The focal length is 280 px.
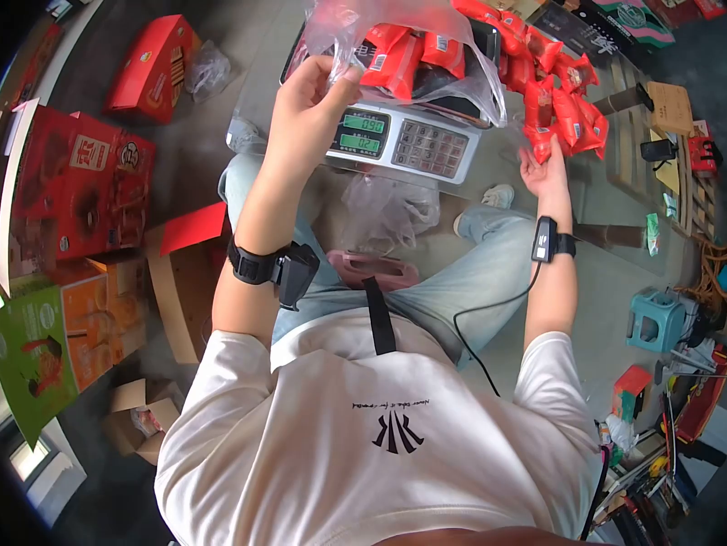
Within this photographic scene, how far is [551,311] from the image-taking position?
348 mm

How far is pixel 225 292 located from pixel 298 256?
110mm

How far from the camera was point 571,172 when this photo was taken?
3.066 feet

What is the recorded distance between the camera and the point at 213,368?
0.26m

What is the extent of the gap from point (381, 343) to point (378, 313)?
58 millimetres

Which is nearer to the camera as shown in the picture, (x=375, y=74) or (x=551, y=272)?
(x=375, y=74)

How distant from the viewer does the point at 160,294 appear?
0.67 meters

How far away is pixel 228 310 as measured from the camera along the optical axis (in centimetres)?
30.4

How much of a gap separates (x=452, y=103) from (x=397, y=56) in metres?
0.11

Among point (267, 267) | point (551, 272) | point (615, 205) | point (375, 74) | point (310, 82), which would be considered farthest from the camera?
point (615, 205)

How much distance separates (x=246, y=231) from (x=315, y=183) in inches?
26.34

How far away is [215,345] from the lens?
28.1cm

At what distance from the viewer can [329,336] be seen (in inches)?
16.27

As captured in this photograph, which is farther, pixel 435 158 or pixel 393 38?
pixel 435 158

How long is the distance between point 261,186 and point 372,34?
0.904ft

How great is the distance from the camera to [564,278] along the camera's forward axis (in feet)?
1.13

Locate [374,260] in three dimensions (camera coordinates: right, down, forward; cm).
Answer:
(3.2, -3.9, 86.5)

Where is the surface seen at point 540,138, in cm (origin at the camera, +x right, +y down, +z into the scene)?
(35.5, -27.4, 43.4)

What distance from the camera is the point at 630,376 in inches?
45.32

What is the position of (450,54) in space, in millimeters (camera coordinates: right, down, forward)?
(122, -326, 308)

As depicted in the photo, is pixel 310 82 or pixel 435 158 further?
pixel 435 158

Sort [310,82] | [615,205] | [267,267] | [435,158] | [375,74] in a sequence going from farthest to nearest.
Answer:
[615,205] → [435,158] → [375,74] → [267,267] → [310,82]

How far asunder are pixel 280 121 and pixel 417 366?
32.1 cm
